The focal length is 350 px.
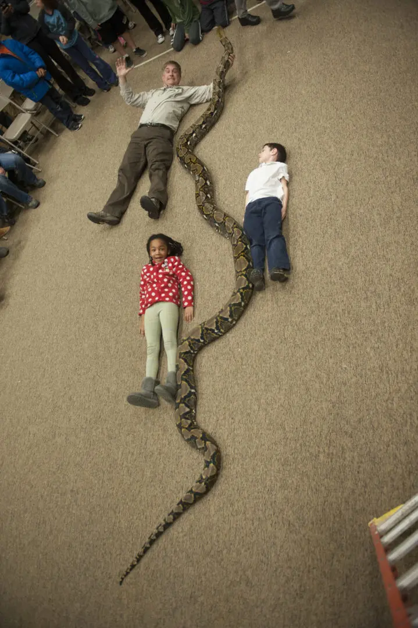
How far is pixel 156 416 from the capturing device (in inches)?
102

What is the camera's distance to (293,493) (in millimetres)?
2008

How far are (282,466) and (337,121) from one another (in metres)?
2.93

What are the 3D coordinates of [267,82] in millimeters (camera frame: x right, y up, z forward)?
(625, 2485, 3715)

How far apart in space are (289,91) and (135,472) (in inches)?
150

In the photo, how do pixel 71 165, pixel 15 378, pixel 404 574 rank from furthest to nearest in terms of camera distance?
1. pixel 71 165
2. pixel 15 378
3. pixel 404 574

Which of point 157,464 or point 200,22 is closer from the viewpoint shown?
point 157,464

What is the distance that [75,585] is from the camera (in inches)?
90.0

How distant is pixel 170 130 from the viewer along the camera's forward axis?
392 cm

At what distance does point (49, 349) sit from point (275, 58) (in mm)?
3945

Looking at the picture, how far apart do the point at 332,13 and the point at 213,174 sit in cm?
230

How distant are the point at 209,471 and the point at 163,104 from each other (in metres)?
3.83

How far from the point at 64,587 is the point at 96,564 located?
277mm

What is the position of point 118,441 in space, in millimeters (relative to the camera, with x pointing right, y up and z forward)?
(-692, -970, 2637)

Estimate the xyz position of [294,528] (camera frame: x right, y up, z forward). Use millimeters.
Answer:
(480, -1202, 1938)

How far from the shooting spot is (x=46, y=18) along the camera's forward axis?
4469mm

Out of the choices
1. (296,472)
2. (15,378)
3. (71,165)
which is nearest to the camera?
(296,472)

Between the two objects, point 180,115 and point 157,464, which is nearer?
point 157,464

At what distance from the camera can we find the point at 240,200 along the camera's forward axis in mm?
3174

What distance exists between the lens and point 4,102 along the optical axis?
4.91m

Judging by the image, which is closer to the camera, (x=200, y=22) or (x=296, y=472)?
(x=296, y=472)

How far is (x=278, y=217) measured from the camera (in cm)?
269

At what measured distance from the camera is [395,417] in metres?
1.97
